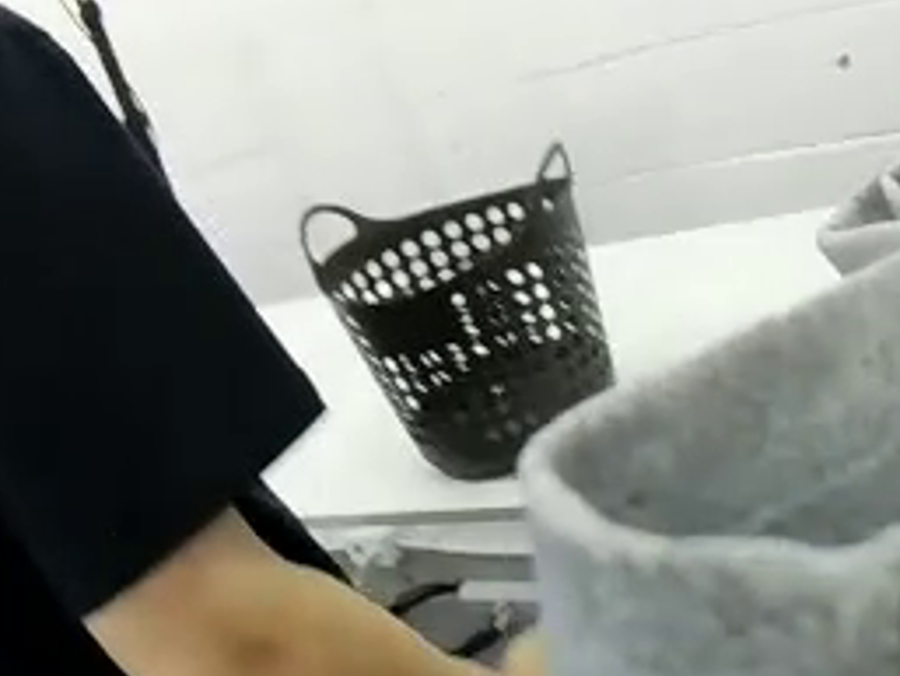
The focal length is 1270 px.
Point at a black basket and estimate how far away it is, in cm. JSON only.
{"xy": [467, 302], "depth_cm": 97.6}
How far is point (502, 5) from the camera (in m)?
1.78
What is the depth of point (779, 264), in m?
1.22
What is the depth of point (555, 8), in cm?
175.7
